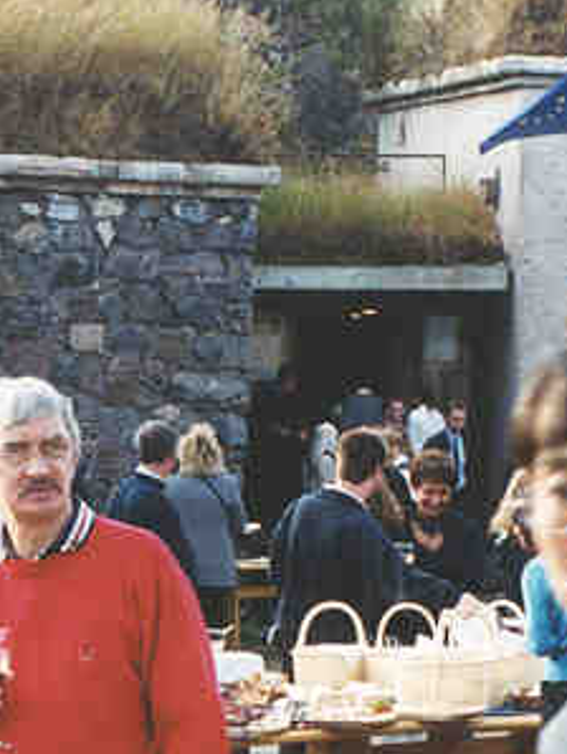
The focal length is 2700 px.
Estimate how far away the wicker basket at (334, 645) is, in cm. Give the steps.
Edges: (331, 599), (331, 690)
Actual span ≈ 35.6 cm
Apparent span = 690 − 599 = 91 px
Depth = focal length × actual span ÷ apparent span = 2700 × 35.6 ÷ 91 = 1056.3 cm
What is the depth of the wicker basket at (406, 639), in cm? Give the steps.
Edges: (430, 611), (374, 679)
Actual span ≈ 34.5 cm
Apparent span = √((430 − 374)² + (679 − 611)²) = 88 px
Depth = focal length × actual span ÷ apparent span = 2700 × 34.5 ÷ 88 = 1058.5 cm
